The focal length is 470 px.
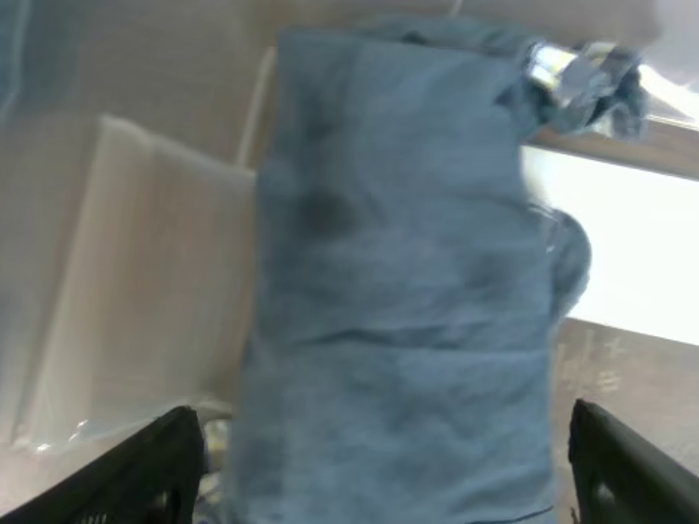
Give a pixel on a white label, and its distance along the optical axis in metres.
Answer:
(663,262), 0.214 metres

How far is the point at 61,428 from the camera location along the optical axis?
0.229 m

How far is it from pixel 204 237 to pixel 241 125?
0.057m

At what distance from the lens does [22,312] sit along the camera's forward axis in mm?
232

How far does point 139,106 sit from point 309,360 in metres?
0.161

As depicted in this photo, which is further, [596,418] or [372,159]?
[372,159]

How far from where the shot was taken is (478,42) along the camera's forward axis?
18.1 cm

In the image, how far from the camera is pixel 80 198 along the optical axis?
23.6 centimetres

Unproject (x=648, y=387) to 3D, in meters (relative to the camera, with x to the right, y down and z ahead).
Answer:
(0.136, 0.057, 0.207)

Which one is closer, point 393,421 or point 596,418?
point 596,418

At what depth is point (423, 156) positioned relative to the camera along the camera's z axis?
0.560 ft

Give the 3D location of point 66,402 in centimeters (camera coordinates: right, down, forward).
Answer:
(-13.4, 6.7, 22.9)

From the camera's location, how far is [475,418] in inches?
6.56

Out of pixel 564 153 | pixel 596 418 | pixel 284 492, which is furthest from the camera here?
pixel 564 153

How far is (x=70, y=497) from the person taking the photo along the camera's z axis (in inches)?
2.45

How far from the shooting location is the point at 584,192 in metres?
0.215

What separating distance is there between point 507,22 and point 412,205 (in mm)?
114
